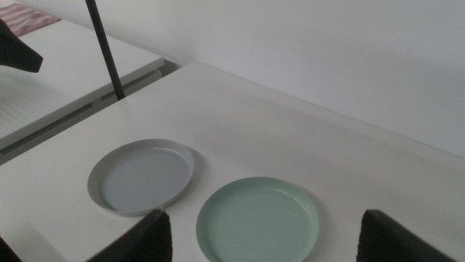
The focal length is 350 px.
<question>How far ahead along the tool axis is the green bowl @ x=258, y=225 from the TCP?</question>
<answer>362 mm</answer>
